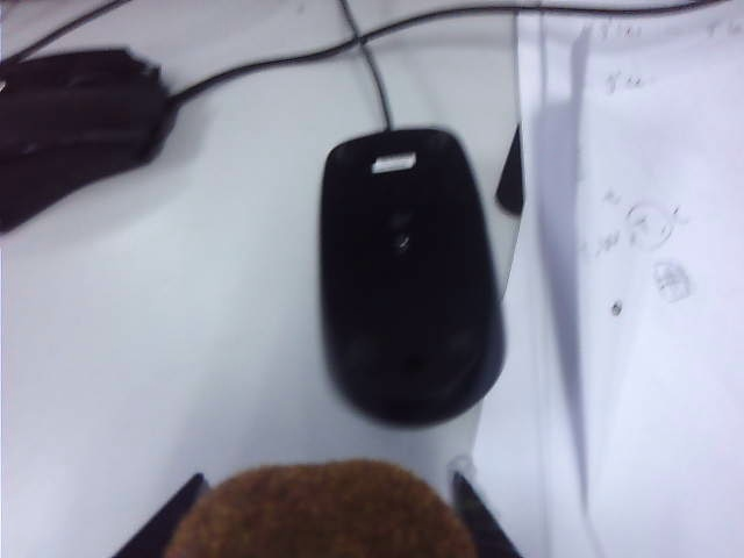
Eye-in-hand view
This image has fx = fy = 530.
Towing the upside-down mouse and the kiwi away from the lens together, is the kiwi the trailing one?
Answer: Yes.
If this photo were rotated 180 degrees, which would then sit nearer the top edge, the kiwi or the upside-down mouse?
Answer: The kiwi.
